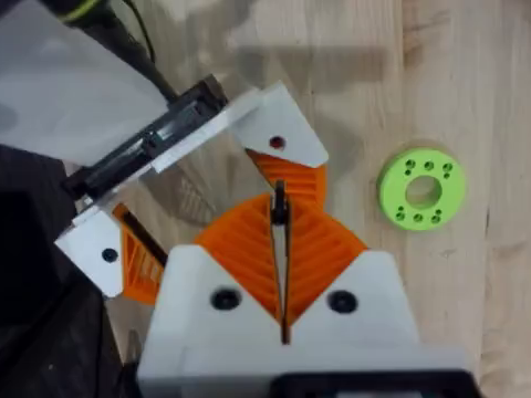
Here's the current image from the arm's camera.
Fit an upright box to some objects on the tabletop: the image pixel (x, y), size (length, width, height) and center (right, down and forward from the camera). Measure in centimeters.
- green ring: [413, 164], [8.5, 8.4, 2.1], [15.9, -1.1, 41.9] cm

